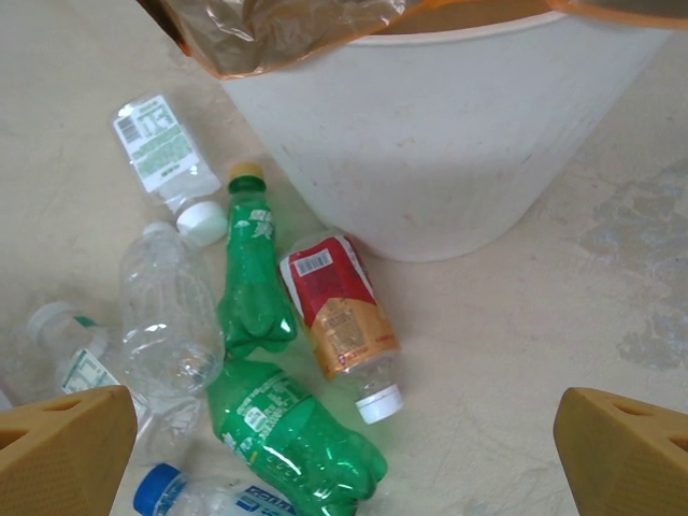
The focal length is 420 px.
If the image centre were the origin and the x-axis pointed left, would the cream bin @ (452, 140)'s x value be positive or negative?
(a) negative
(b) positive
(a)
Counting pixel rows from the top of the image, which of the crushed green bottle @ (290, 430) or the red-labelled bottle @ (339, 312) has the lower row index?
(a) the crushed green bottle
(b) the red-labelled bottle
(b)
